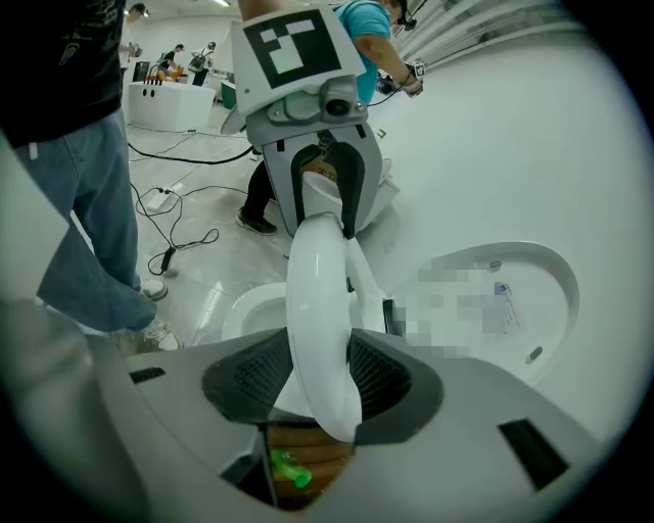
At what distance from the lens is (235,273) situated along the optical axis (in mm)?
786

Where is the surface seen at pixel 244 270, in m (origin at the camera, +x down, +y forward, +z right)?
(0.078, 0.824, -0.460)

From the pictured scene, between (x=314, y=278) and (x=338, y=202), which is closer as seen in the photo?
(x=314, y=278)

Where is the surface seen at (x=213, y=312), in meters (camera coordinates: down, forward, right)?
(0.263, 0.616, -0.530)

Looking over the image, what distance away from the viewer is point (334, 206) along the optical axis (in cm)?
108.4

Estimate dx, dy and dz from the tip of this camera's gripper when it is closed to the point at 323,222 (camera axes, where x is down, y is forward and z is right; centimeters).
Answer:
(-8.1, 1.8, 0.5)

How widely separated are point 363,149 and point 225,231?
1.027m

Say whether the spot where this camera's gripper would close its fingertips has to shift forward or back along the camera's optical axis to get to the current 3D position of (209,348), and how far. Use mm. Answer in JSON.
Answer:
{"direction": "back", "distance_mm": 54}

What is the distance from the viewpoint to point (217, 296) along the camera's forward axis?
26.21 inches

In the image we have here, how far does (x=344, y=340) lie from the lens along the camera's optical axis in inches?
3.73

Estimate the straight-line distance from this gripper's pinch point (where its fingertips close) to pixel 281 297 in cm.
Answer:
35.7

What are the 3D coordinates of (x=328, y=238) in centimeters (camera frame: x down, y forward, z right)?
(-1.3, 11.5, 0.2)

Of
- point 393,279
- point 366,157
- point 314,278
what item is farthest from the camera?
point 393,279

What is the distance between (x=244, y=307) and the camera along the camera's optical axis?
359 mm

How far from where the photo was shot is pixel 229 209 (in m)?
1.001

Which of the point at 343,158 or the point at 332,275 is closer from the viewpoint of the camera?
the point at 332,275

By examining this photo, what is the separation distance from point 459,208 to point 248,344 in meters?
0.888

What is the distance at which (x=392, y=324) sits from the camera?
1.435ft

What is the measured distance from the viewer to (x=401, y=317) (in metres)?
0.453

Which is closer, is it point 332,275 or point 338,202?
point 332,275

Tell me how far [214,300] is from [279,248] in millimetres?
533

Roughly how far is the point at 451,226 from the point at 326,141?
74.8 cm

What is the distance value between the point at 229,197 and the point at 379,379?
4.517 ft

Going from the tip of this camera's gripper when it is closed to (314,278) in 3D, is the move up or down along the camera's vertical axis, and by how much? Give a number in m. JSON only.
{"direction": "up", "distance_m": 0.039}

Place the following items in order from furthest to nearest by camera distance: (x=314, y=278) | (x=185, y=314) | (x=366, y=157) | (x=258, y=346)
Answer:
(x=185, y=314)
(x=366, y=157)
(x=314, y=278)
(x=258, y=346)

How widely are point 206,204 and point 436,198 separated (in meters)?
1.484

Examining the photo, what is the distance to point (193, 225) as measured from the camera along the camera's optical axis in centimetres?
78.9
